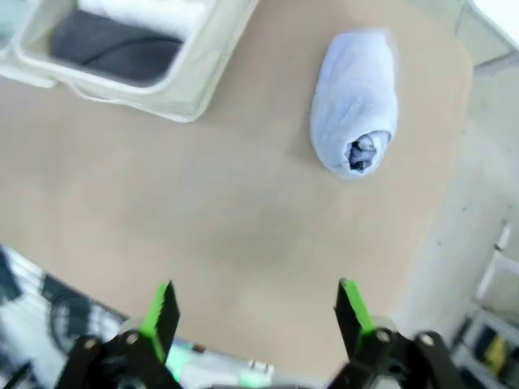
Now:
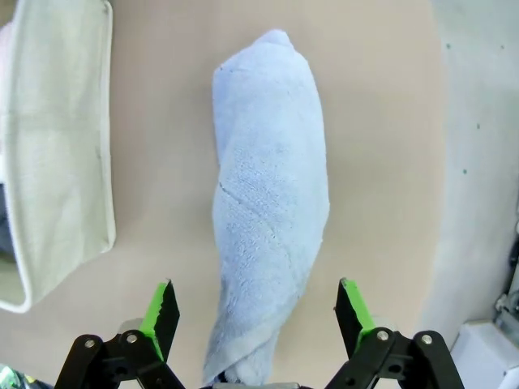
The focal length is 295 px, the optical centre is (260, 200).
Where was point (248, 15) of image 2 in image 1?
[361, 17]
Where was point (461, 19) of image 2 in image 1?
[482, 113]
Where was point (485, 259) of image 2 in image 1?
[432, 330]
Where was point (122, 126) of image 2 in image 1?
[250, 40]
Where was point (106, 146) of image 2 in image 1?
[233, 45]
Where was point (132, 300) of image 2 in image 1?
[184, 174]
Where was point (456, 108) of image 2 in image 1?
[450, 185]
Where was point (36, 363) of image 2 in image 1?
[19, 223]
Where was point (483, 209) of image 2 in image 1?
[445, 282]
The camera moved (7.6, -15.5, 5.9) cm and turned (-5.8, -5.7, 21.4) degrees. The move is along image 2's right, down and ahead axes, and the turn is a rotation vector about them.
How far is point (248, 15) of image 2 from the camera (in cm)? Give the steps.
In image 1: (361, 17)
Lens distortion: too large to triangulate
Depth by eye ≈ 24.5 cm
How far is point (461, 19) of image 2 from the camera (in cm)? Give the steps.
In image 1: (482, 113)
Lens distortion: too large to triangulate
Depth by eye ≈ 104.1 cm
